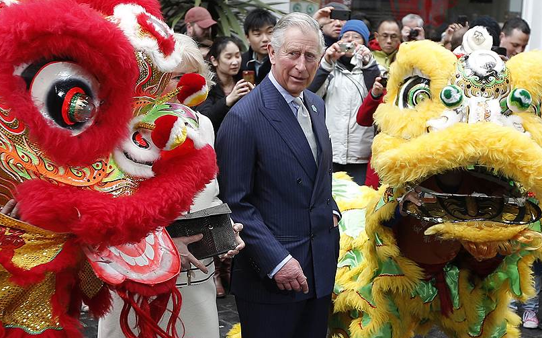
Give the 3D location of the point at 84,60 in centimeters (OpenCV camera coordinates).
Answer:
(-48, -28, 195)

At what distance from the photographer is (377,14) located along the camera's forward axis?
412 inches

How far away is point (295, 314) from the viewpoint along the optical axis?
127 inches

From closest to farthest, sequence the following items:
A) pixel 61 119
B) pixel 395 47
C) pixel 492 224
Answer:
pixel 61 119
pixel 492 224
pixel 395 47

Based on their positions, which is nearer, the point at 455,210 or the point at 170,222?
the point at 170,222

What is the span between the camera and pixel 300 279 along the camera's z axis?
3.09 metres

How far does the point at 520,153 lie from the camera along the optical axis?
9.75 feet

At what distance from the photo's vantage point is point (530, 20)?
1166 cm

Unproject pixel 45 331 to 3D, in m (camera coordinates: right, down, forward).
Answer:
(-0.60, 0.43, 2.03)

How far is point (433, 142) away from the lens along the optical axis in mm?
3047

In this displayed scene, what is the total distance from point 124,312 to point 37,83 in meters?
0.70

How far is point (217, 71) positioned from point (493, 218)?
113 inches

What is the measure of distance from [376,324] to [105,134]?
2.09 m

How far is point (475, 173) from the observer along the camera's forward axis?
10.6 ft

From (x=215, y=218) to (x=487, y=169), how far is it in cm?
117

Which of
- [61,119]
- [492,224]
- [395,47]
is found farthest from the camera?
[395,47]

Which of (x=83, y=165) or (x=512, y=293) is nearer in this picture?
(x=83, y=165)

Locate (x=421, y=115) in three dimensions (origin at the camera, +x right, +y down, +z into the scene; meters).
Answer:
(0.64, -0.23, 3.25)

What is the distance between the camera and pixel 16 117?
6.36 ft

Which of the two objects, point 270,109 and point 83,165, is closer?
point 83,165

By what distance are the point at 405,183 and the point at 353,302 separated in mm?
854

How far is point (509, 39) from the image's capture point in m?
6.82

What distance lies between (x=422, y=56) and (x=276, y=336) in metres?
1.38
